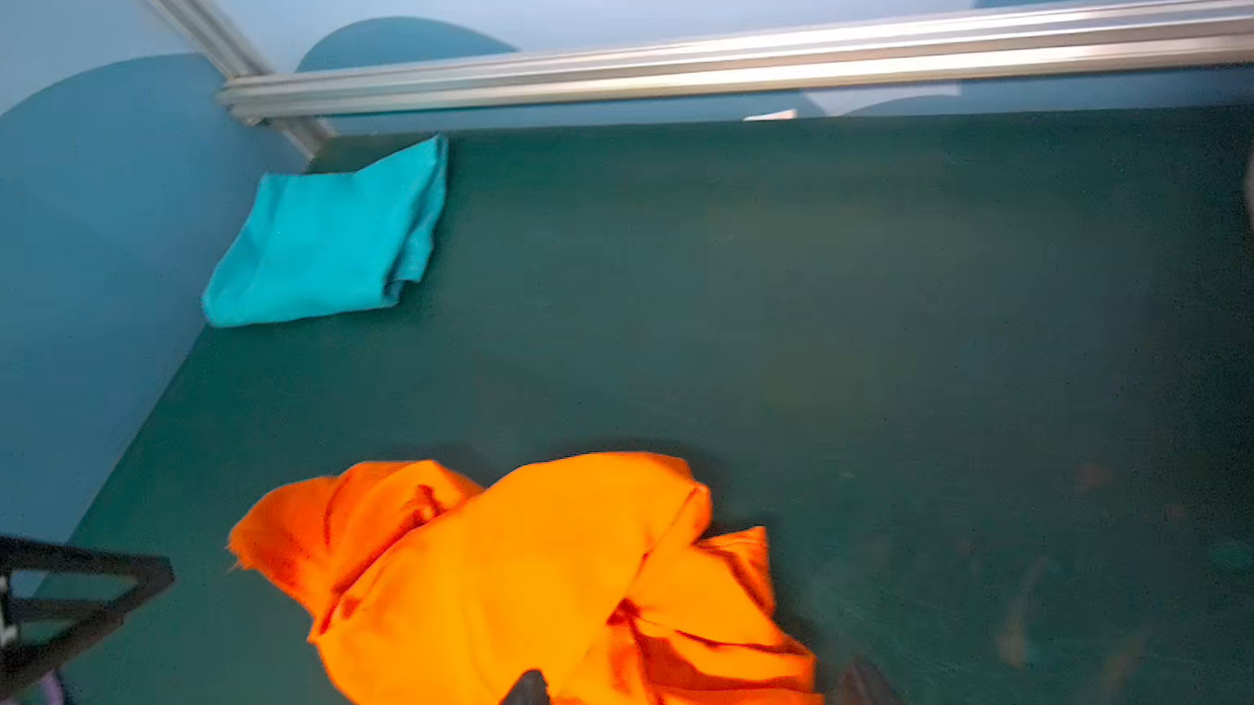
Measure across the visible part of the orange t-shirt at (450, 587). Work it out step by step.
Real size ~ 39.6 cm
Edge pixels: (230, 536), (812, 673)
Apparent size = sqrt((812 - 230)**2 + (673 - 536)**2) = 598 px
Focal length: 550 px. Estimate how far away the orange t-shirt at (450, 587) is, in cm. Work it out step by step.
Distance from the camera = focal length * real size / apparent size = 550 * 39.6 / 598 = 36.4 cm
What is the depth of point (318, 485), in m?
0.412
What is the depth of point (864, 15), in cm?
42.6
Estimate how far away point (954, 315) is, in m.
0.388
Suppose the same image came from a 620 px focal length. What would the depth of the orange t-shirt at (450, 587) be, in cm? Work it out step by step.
Distance from the camera = focal length * real size / apparent size = 620 * 39.6 / 598 = 41.1 cm
